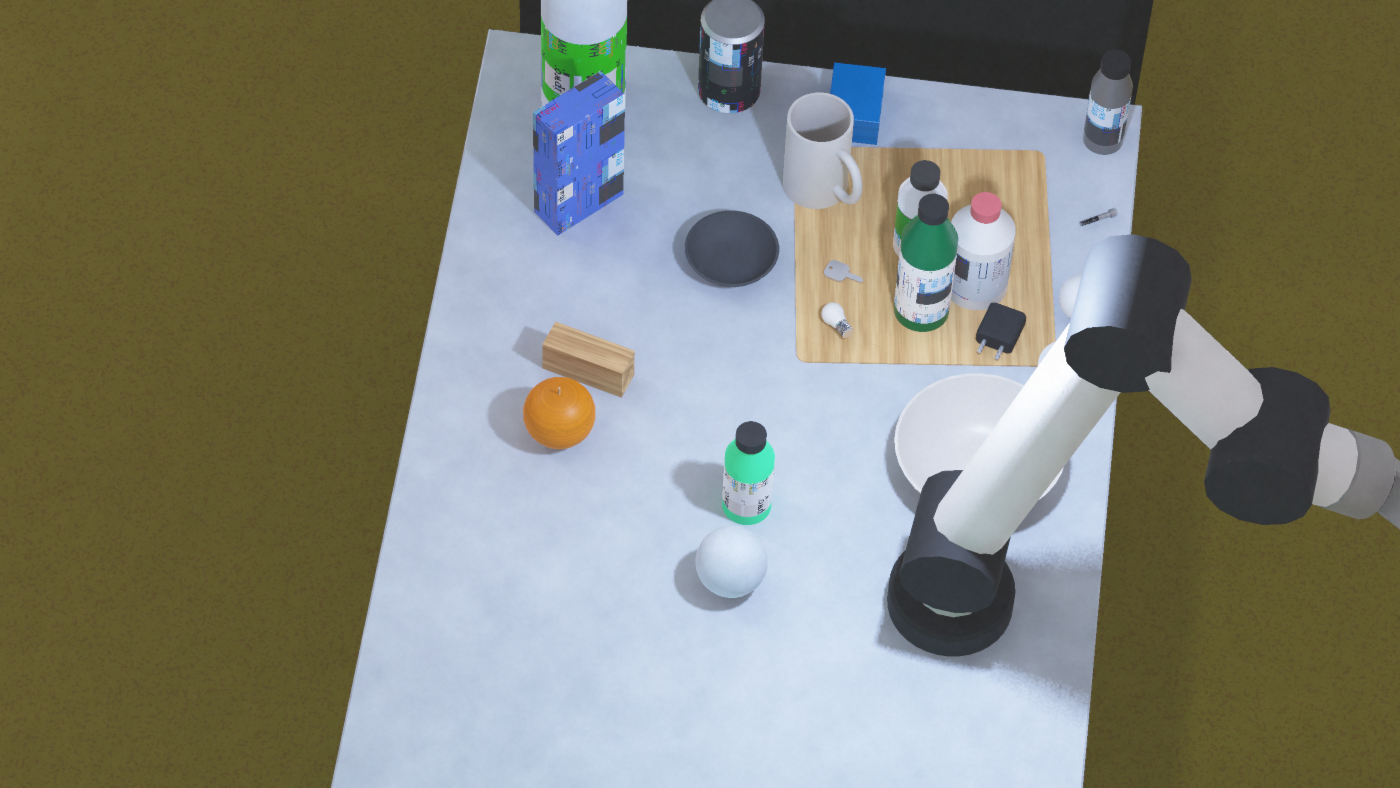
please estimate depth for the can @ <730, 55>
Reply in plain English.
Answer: Looks like 4.22 m.
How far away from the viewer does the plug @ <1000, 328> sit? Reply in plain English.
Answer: Its depth is about 4.12 m.
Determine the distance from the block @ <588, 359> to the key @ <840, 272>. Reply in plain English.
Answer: About 0.29 m, straight-line.
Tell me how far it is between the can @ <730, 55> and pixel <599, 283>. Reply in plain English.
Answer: My estimate is 0.28 m.
